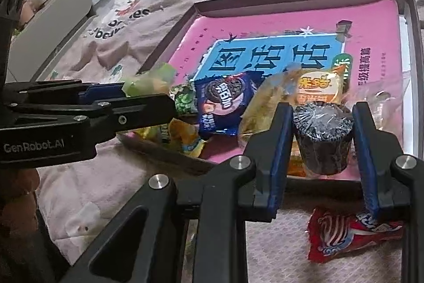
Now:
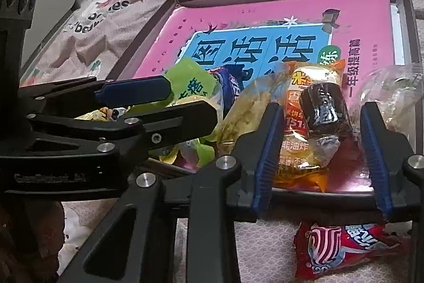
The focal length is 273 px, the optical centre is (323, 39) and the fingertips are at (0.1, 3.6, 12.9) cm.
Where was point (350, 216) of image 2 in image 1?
[358, 202]
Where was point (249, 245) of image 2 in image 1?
[267, 231]
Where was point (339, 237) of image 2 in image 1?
[348, 221]
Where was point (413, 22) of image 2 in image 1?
[418, 32]
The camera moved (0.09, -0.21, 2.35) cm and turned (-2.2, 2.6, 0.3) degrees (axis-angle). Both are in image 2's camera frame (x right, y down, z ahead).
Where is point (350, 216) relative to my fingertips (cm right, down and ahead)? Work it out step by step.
In image 1: (358, 202)
Lens distortion: too large to triangulate
Depth ≈ 13.4 cm
Right of the camera ≈ 1.5 cm
Down from the camera ≈ 10.2 cm
Offset = (right, down, depth) − fingertips = (1.5, 10.2, 13.4) − (0.1, 3.6, 12.9) = (1.4, 6.6, 0.5) cm
Between the fingers? no
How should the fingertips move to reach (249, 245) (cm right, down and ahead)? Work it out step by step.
In image 1: (267, 231)
Lens distortion: too large to triangulate
Depth ≈ 12.7 cm
Right of the camera ≈ -4.5 cm
Down from the camera ≈ 12.4 cm
Offset = (right, down, depth) − fingertips = (-4.5, 12.4, 12.7) − (0.1, 3.6, 12.9) = (-4.6, 8.8, -0.2) cm
Between the fingers? no
